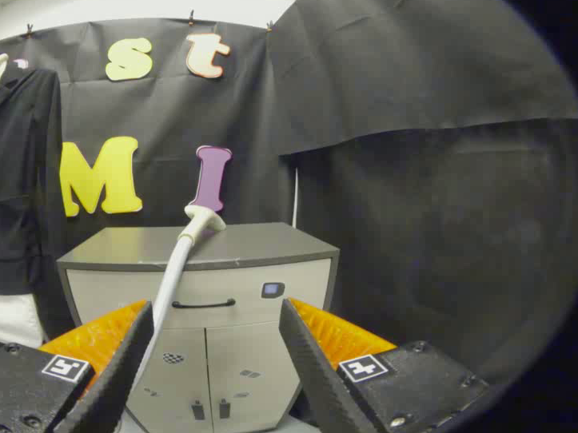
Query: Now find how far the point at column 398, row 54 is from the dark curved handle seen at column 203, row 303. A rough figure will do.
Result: 72 cm
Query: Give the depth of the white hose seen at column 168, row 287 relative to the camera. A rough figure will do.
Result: 37 cm
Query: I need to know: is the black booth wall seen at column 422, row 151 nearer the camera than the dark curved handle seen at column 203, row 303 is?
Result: No
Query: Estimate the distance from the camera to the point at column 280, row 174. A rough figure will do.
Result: 102 cm
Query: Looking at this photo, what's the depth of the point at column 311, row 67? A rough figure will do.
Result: 71 cm
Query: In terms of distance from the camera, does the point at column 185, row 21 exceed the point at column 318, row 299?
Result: Yes
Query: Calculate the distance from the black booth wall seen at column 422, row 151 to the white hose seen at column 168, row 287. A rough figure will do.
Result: 60 cm
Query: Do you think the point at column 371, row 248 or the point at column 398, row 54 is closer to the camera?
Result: The point at column 398, row 54
